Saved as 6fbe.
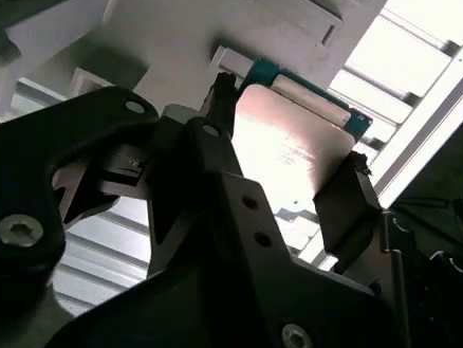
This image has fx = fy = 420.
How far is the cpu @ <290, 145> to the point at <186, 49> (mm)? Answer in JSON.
{"result_mm": 150}
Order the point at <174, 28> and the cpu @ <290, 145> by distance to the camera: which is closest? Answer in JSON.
{"result": "cpu @ <290, 145>"}
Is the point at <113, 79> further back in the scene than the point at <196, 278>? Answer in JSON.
{"result": true}
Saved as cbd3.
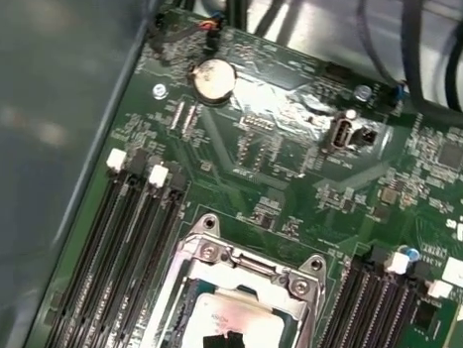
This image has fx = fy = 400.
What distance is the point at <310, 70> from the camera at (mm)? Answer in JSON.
{"result_mm": 203}
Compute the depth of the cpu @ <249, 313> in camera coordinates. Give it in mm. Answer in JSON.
{"result_mm": 181}
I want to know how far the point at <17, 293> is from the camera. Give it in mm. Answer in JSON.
{"result_mm": 158}
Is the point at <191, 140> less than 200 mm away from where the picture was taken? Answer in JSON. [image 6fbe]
{"result": true}
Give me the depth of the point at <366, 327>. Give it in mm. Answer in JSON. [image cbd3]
{"result_mm": 188}
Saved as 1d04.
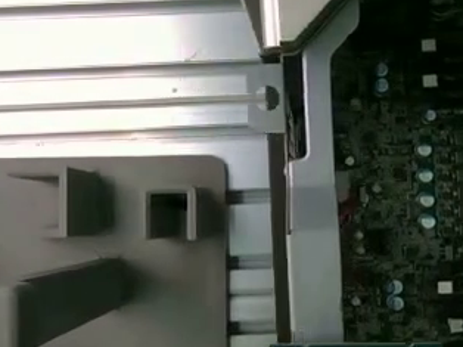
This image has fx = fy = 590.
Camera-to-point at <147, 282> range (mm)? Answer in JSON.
{"result_mm": 360}
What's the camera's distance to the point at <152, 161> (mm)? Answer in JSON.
{"result_mm": 366}
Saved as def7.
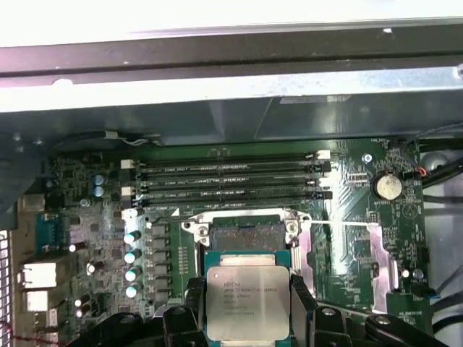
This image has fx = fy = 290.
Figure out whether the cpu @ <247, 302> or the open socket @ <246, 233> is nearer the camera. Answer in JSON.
{"result": "cpu"}
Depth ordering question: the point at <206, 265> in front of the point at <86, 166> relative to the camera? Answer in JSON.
{"result": true}
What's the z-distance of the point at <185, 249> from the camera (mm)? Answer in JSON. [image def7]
{"result_mm": 228}
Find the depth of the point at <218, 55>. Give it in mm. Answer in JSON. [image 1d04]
{"result_mm": 369}
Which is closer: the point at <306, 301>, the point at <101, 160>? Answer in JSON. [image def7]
{"result": "point at <306, 301>"}
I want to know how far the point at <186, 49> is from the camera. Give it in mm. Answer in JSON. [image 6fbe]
{"result_mm": 265}
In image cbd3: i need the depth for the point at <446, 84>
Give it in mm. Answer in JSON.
{"result_mm": 212}
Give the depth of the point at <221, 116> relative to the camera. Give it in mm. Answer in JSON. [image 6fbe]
{"result_mm": 123}
